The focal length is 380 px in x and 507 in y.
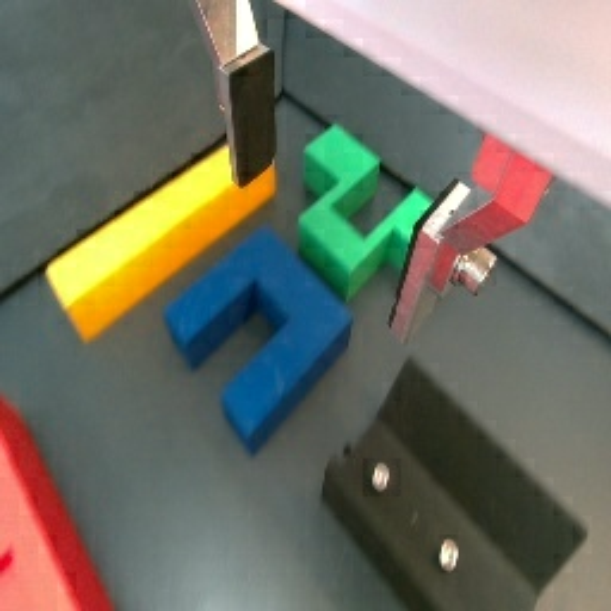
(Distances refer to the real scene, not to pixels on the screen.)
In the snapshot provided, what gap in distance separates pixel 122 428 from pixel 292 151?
268 mm

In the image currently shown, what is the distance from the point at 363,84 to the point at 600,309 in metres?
0.271

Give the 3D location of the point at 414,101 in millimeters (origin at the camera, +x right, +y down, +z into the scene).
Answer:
(117, -156, 375)

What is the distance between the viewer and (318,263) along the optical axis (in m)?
0.325

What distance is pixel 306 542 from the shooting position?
232 millimetres

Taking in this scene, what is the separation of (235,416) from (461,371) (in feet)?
0.574

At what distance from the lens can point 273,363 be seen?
0.255 m

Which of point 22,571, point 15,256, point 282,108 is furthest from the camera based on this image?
point 282,108

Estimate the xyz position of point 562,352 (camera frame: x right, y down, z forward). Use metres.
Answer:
(0.212, 0.026, 0.298)

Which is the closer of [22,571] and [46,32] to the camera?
[22,571]

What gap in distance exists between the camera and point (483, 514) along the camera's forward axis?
0.228 m

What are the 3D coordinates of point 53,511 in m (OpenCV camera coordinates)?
(-0.141, 0.088, 0.213)

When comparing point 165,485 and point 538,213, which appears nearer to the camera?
point 165,485

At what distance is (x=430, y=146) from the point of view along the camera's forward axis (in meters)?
0.367

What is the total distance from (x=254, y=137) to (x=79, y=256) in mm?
191

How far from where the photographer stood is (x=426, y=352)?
11.66 inches

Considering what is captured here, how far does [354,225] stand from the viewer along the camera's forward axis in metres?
0.358

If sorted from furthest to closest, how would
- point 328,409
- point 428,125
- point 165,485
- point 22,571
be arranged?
point 428,125, point 328,409, point 165,485, point 22,571

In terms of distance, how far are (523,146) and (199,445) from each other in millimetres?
242

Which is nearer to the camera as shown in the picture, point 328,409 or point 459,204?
point 459,204

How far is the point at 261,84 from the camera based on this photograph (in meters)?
0.160

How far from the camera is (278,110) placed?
44.3 cm

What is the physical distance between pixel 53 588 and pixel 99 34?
33.6 cm
